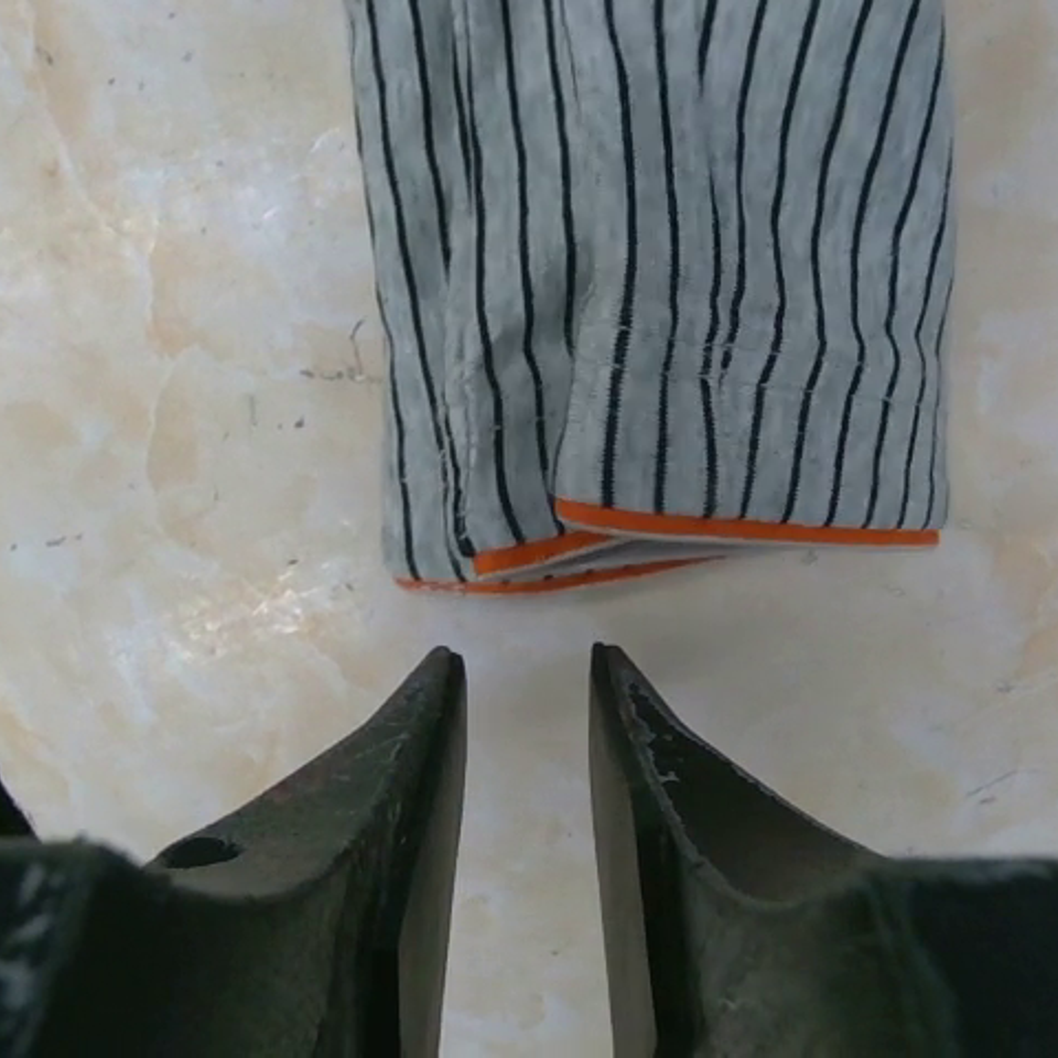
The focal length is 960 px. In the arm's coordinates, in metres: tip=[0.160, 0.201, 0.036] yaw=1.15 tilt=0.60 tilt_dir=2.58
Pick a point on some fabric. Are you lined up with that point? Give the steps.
Fabric: pixel (660, 166)
Going straight down, the gripper lands at: (517, 608)
Gap right in the image ≈ 0.016 m
Gap up in the image ≈ 0.073 m
Image right, in the arm's axes = (cos(yaw), sin(yaw)) = (cos(1.15), sin(1.15)) = (0.408, 0.913)
Image up, in the arm's axes = (-sin(yaw), cos(yaw)) = (-0.913, 0.408)
Move = gap right × image right + gap up × image up = 0.016 × (0.408, 0.913) + 0.073 × (-0.913, 0.408) = (-0.060, 0.044) m
New position = tip + move = (0.160, 0.201) + (-0.060, 0.044) = (0.100, 0.245) m
Length of the move = √((-0.060)² + 0.044²) = 0.074 m
Lined up (within 0.02 m)? 0.074 ≥ 0.02, so no
